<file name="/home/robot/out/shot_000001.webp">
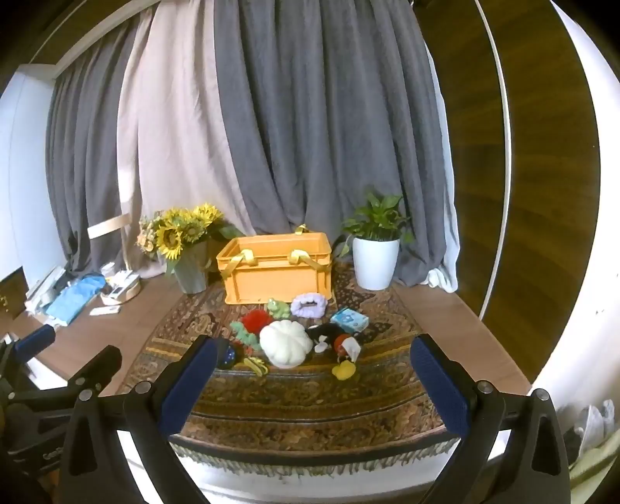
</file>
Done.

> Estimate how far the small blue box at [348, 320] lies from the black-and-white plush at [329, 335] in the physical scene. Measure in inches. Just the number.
4
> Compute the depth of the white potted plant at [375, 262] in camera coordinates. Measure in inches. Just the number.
25
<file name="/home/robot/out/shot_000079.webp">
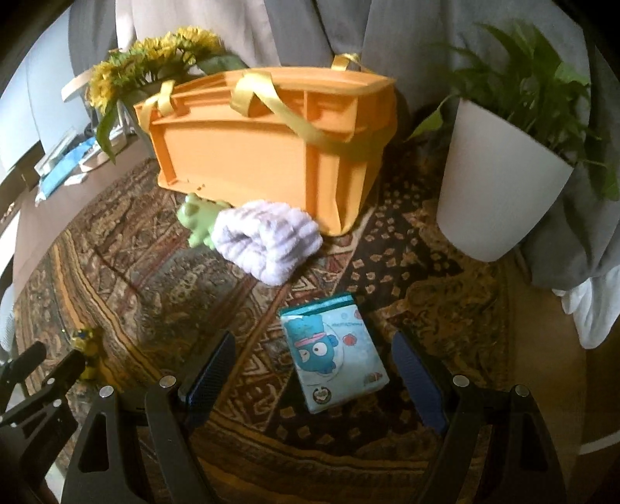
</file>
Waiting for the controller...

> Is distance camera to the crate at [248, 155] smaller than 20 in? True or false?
True.
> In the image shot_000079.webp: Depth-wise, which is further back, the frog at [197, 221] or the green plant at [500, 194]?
frog
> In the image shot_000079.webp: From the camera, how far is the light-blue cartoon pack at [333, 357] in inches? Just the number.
5
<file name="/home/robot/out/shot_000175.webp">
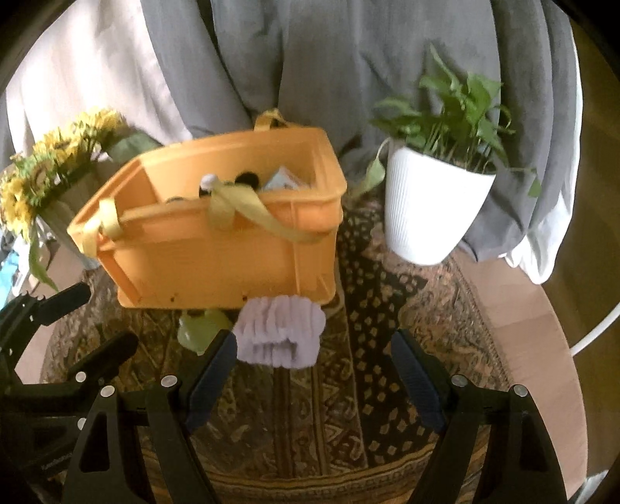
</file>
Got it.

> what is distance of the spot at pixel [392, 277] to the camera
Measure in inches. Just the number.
12
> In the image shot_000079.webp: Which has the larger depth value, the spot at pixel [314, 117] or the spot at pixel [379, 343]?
spot at pixel [379, 343]
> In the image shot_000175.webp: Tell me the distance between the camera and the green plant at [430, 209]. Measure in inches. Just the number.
9
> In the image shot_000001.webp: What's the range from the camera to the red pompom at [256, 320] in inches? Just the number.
19
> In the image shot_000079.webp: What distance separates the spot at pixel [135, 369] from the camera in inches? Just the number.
6
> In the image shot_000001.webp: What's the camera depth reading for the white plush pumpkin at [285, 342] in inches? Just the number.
16
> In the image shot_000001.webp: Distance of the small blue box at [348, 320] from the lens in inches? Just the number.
20
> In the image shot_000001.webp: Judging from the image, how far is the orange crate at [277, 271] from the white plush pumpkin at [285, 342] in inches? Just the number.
9
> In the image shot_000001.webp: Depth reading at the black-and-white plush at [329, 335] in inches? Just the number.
17
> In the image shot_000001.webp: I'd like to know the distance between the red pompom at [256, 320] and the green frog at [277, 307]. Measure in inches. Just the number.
3
